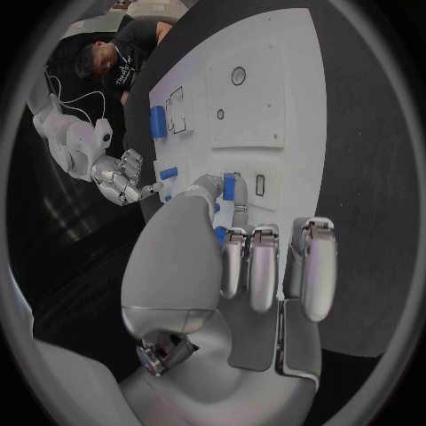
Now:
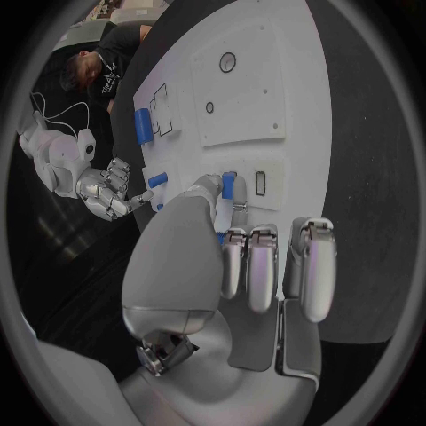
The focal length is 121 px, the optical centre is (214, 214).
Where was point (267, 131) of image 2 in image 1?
[268, 140]
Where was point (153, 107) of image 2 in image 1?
[168, 106]
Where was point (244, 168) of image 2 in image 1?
[247, 170]
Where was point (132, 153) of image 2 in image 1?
[144, 147]
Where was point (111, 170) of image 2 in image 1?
[125, 160]
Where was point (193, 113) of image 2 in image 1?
[205, 116]
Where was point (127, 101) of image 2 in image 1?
[143, 96]
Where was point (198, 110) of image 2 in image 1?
[210, 115]
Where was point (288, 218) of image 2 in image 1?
[284, 219]
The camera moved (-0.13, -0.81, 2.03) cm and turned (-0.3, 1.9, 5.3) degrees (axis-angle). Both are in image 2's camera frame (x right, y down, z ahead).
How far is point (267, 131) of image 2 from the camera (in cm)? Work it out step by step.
Match in image 1: (268, 140)
Lens distortion: too large to triangulate
Depth by eye ≈ 10.7 cm
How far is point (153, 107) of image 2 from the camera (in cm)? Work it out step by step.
Match in image 1: (168, 106)
Lens distortion: too large to triangulate
Depth by eye ≈ 18.3 cm
